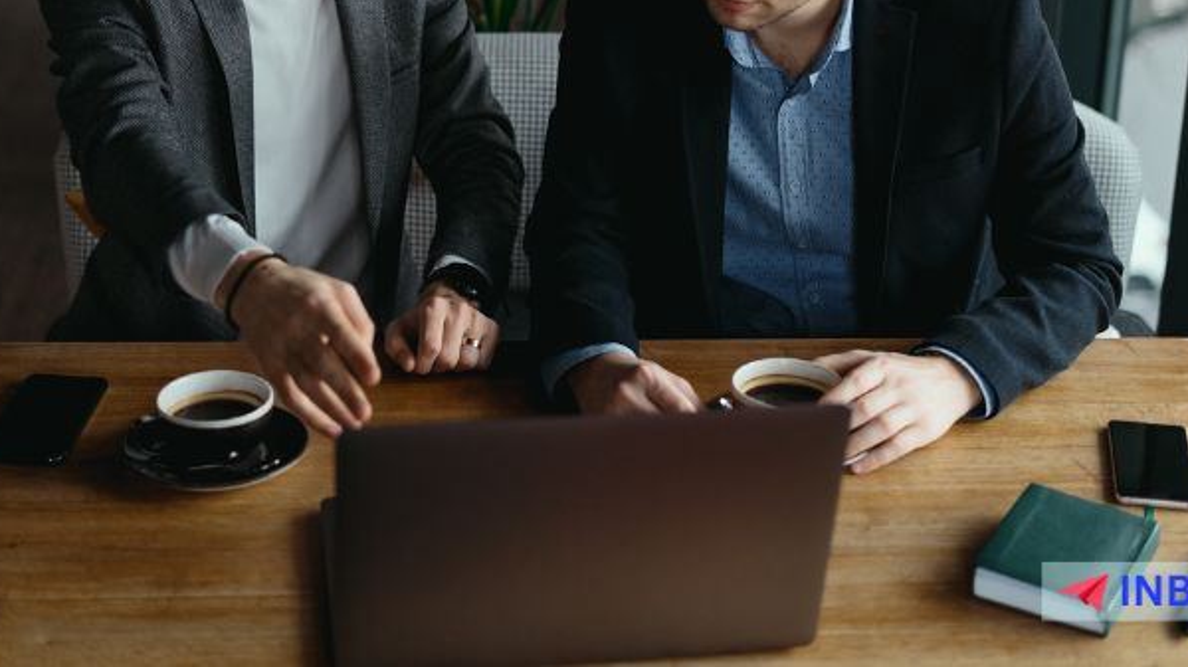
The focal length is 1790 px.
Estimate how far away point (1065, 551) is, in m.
1.34
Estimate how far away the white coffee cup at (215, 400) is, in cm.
151.4
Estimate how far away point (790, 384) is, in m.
1.53
